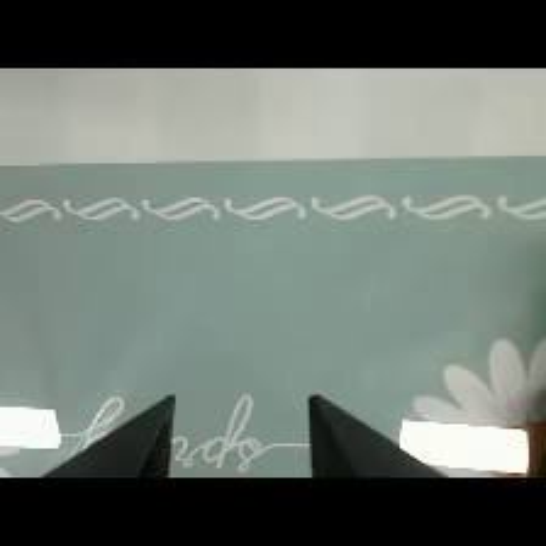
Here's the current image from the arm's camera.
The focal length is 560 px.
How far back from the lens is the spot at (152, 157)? 0.238 meters.
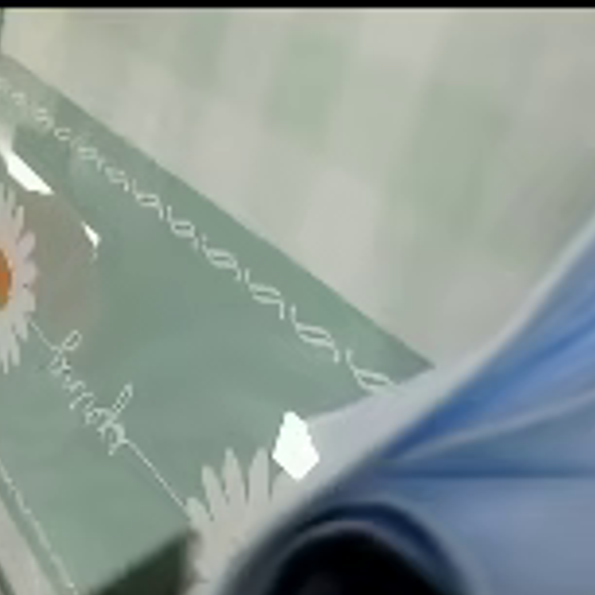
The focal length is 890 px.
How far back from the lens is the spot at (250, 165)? 0.381 meters.
